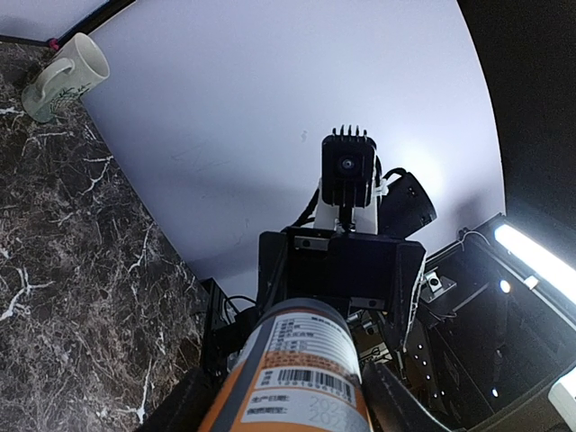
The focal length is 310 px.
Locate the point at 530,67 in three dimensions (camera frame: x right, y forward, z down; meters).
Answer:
(2.163, 1.832, -1.289)

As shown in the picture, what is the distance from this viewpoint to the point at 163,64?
1.984 feet

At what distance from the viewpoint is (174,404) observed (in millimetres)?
67

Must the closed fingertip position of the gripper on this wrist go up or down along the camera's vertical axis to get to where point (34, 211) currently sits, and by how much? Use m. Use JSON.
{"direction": "up", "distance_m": 0.062}

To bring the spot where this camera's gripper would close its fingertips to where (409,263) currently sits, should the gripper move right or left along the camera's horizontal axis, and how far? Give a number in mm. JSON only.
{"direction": "right", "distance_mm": 83}

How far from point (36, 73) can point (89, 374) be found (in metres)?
0.518

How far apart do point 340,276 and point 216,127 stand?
0.538 metres

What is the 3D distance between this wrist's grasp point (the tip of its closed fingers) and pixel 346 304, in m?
0.145

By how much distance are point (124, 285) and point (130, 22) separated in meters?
0.579

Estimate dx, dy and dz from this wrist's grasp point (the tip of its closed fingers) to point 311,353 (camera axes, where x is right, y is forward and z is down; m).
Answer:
(0.007, -0.003, -0.012)

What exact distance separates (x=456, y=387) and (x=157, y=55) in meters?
6.685

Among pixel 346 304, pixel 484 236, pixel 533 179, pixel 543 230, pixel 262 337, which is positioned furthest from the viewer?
pixel 533 179

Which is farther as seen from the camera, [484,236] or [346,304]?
[484,236]

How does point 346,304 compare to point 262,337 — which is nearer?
point 262,337

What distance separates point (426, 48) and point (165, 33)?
2.055 feet

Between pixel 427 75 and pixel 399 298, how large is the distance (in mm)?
704

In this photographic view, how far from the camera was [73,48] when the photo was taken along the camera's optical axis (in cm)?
32.5

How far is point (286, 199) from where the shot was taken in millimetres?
754

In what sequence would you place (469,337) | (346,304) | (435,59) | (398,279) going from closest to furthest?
(398,279), (346,304), (435,59), (469,337)

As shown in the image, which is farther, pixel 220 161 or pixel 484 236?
pixel 484 236

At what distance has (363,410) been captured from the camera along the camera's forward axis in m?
0.070

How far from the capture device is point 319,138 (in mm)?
704

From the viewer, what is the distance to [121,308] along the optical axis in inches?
16.35

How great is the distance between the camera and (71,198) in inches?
16.14

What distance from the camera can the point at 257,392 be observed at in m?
0.070

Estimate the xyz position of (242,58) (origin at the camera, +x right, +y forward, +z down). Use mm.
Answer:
(-83, 619, -352)

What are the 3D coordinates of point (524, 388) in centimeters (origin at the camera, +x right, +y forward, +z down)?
(341.7, 290.4, 239.1)
